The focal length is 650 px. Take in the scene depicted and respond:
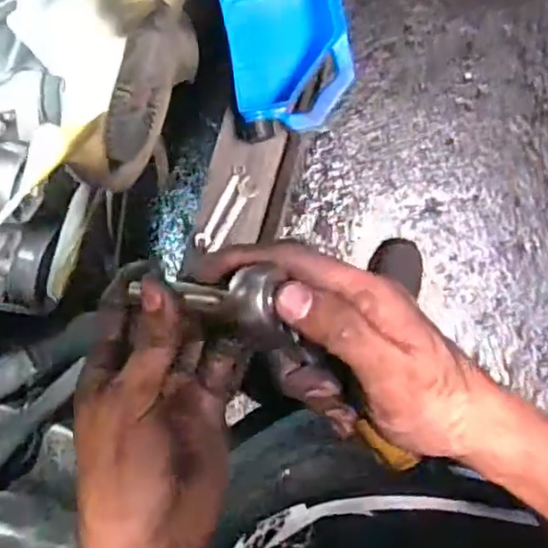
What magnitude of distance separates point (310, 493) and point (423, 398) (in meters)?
0.207

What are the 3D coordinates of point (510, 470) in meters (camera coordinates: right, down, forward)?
(0.110, 0.091, 0.335)

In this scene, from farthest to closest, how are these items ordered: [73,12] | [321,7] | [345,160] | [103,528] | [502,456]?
[345,160], [321,7], [73,12], [502,456], [103,528]

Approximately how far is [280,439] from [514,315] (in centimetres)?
106.6

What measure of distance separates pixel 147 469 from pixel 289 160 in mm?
769

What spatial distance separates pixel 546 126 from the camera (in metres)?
1.409

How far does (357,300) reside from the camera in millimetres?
304

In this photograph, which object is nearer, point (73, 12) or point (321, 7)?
point (73, 12)

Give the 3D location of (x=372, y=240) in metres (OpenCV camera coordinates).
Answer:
(0.202, -0.075, 1.403)

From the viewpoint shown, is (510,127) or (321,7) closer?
(321,7)

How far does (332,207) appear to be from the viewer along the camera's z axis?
1.400 meters

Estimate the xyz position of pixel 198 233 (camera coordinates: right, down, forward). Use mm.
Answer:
(-104, -57, 881)

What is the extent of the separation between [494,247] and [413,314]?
1.189 metres

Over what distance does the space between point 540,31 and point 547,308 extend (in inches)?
22.92

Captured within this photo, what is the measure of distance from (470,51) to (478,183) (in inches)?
11.09

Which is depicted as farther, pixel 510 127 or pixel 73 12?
pixel 510 127

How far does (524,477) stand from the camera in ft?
1.102

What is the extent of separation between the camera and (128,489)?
11.84 inches

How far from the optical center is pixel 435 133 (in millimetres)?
1410

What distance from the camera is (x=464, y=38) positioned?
4.565 ft

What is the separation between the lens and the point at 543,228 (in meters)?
1.425

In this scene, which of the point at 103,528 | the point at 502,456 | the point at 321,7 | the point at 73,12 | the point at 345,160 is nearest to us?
the point at 103,528

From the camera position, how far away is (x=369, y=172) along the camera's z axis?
4.600ft
